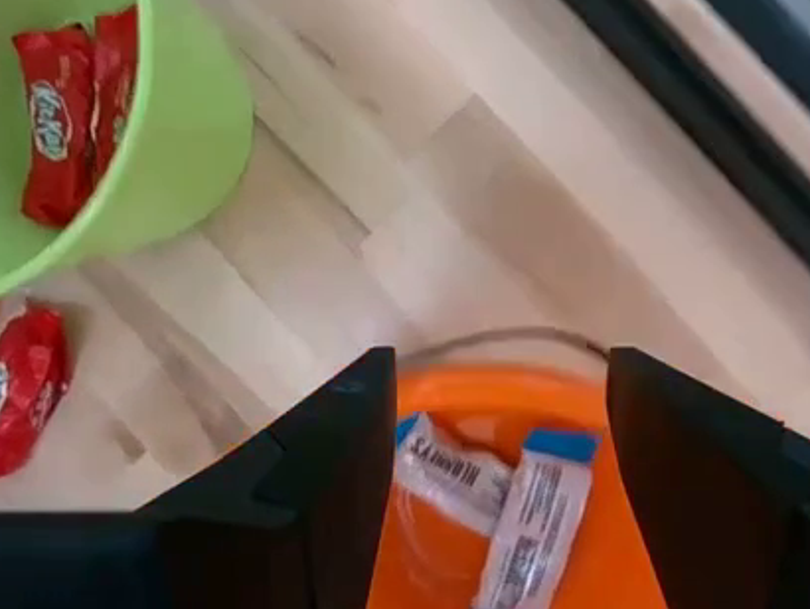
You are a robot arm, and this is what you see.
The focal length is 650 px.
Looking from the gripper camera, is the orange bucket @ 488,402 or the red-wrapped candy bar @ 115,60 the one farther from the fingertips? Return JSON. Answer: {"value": "red-wrapped candy bar"}
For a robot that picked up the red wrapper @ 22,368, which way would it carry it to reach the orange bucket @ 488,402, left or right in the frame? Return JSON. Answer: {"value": "right"}
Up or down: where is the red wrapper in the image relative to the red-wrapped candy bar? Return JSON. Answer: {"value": "down"}
